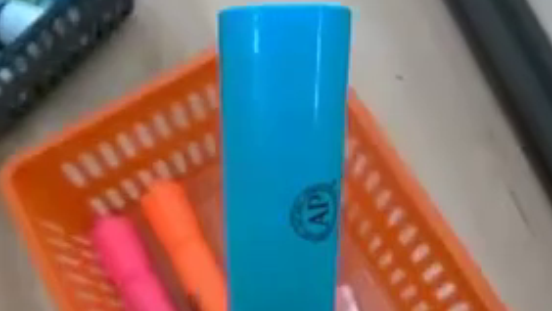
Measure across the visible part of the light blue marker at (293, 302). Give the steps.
Actual size ~ 1.5 cm
Opposite edges: (230, 302), (333, 302)
Size in the image = 333 - 230 = 103 px
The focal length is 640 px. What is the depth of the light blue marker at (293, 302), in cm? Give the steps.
Distance from the camera = focal length * actual size / size in the image = 640 * 1.5 / 103 = 9.3 cm
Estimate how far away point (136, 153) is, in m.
0.23
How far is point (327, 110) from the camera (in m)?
0.09
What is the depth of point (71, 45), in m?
0.26
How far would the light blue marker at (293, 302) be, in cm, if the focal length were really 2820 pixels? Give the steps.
Distance from the camera = focal length * actual size / size in the image = 2820 * 1.5 / 103 = 41.1 cm
